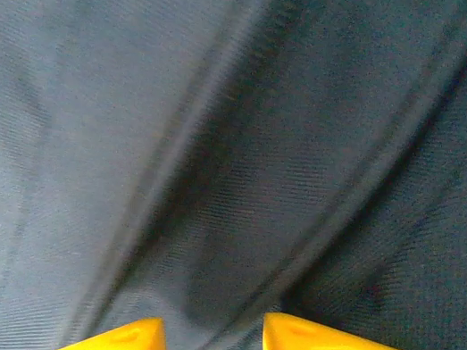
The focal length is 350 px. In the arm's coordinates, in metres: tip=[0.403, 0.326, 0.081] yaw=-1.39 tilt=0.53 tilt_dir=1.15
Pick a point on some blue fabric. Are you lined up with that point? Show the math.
Blue fabric: pixel (218, 163)
Spot straight below the gripper: (219, 325)
Error right in the picture ≈ 0.000 m
Error up in the picture ≈ 0.045 m
Picture right, in the arm's axes = (cos(yaw), sin(yaw)) = (cos(-1.39), sin(-1.39)) = (0.180, -0.984)
Picture up, in the arm's axes = (-sin(yaw), cos(yaw)) = (0.984, 0.180)
Move = error right × picture right + error up × picture up = 0.000 × (0.180, -0.984) + 0.045 × (0.984, 0.180) = (0.044, 0.008) m
Target = tip + move = (0.403, 0.326) + (0.044, 0.008) = (0.447, 0.334) m
Length of the move = √(0.044² + 0.008²) = 0.045 m
Lined up (within 0.02 m)? 0.045 ≥ 0.02, so no
